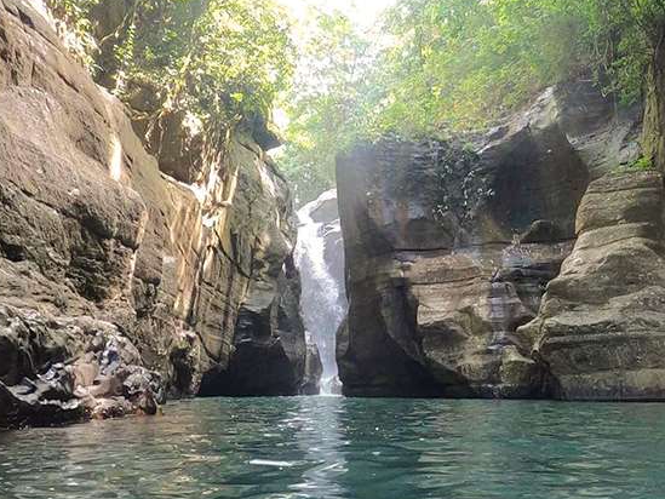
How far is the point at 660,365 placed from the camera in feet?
33.6

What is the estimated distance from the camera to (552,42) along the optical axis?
51.6ft

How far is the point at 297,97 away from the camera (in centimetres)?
2425

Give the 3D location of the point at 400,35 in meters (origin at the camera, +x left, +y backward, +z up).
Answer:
(-2.48, -23.83, 7.85)

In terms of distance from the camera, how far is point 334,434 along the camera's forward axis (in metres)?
5.68

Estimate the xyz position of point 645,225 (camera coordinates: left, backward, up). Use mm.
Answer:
(-5583, -11671, 420)

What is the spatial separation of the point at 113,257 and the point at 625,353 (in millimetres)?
8177

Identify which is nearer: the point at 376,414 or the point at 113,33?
the point at 376,414

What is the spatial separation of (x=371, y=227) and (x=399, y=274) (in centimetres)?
182

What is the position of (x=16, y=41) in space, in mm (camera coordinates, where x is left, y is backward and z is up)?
(4327, -8776, 2841)

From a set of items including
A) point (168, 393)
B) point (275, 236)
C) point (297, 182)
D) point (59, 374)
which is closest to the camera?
point (59, 374)

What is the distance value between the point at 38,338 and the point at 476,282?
11696 millimetres

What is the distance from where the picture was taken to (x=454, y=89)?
782 inches

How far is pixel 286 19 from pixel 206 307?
811cm

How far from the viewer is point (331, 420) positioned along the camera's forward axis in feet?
24.2

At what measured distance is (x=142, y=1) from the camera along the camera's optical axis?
1437 cm

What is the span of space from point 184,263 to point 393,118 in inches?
336

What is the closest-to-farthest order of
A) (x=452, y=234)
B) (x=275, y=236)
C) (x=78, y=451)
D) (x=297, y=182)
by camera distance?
(x=78, y=451) → (x=452, y=234) → (x=275, y=236) → (x=297, y=182)

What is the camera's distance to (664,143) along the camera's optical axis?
12634 millimetres

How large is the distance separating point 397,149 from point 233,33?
6173mm

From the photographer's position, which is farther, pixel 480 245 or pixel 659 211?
pixel 480 245

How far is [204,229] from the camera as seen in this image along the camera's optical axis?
17313 millimetres

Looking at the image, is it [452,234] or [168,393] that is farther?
[452,234]
